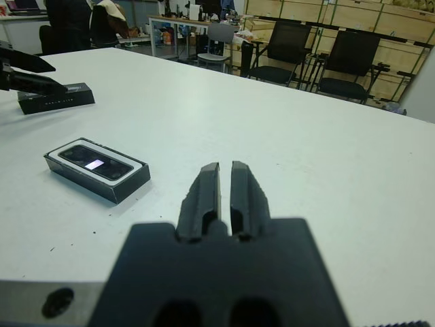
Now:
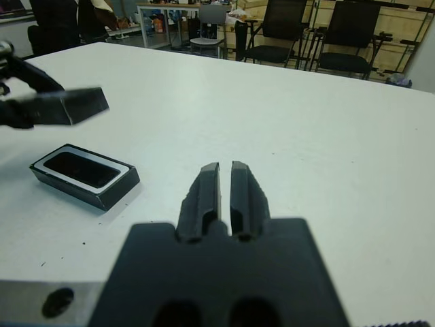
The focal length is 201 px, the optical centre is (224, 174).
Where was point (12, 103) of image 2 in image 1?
moved
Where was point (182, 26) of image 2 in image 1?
[190, 41]
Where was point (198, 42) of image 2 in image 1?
[205, 57]
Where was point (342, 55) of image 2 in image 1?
[341, 81]
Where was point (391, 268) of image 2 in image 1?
[387, 276]
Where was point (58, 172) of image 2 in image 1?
[73, 162]
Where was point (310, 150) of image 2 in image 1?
[312, 163]
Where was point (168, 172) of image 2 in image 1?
[178, 173]
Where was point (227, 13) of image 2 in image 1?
[235, 33]
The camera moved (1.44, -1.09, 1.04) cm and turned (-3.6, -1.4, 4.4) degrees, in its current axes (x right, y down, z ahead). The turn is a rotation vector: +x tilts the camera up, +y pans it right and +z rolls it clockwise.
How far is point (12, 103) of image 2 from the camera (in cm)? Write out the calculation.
Match in image 1: it moved, so can't triangulate
Estimated depth ~ 20.8 cm
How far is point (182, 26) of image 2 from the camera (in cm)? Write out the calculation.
Match in image 1: (190, 41)
Lens distortion: small
With the camera's turn undone = (190, 41) rotated by (3.6, 1.4, -4.4) degrees = (183, 26)
Parallax in x = 183 - 182 = 1 px, too small to triangulate
Estimated depth ~ 343.0 cm
